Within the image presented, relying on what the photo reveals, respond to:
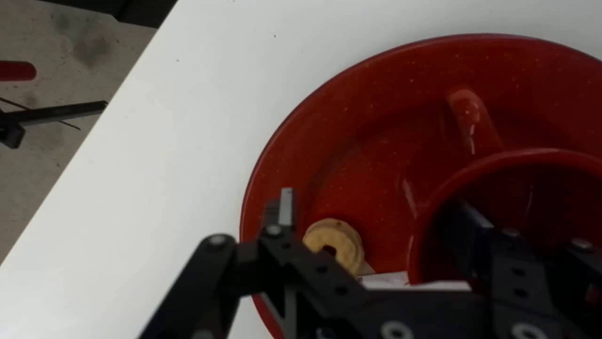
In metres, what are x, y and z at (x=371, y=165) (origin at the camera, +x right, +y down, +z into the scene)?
(0.044, -0.003, 0.217)

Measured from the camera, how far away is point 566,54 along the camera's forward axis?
171 millimetres

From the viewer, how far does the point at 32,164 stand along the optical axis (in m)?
1.531

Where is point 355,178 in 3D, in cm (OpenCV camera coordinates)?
(3.5, 0.5, 22.0)

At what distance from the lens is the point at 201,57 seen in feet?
0.738

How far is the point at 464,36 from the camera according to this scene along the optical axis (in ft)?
0.585

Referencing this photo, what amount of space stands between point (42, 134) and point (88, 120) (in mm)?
239

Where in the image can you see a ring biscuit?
[347, 243]

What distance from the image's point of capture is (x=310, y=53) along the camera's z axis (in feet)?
0.703

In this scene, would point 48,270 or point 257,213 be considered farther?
point 48,270

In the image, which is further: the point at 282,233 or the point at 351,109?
the point at 351,109

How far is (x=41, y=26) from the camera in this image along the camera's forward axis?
133.3 centimetres

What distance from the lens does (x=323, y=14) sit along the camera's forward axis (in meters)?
0.207

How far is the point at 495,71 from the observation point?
18.2 centimetres

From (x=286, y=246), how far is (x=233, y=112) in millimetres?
140

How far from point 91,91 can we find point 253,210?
1.438 metres

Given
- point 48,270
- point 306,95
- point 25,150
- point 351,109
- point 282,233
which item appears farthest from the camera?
point 25,150

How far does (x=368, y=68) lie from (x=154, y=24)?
1.640 ft
